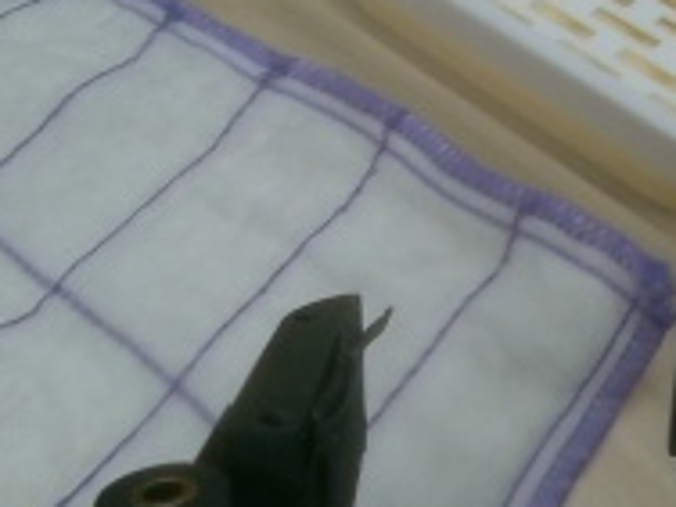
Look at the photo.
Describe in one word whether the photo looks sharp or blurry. Blurry
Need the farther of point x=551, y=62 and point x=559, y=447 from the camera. Point x=551, y=62 is the more distant one.
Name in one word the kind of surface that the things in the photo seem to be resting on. Table
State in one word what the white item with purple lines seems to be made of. Fabric
